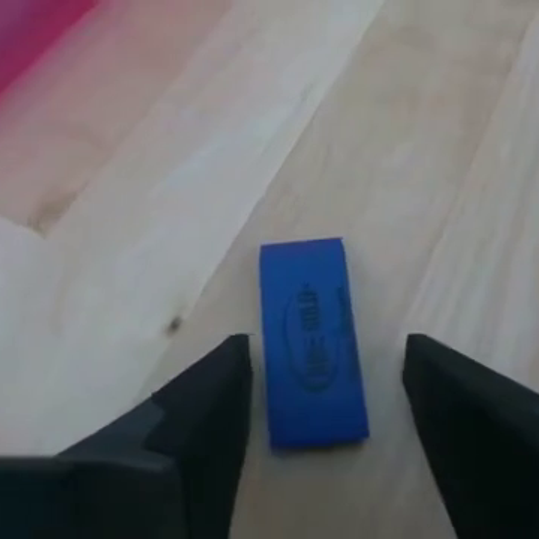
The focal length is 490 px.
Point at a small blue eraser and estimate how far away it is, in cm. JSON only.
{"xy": [310, 357], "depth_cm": 9.7}
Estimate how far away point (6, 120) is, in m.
0.134
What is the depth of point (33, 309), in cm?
11.1
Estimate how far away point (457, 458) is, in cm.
8.2
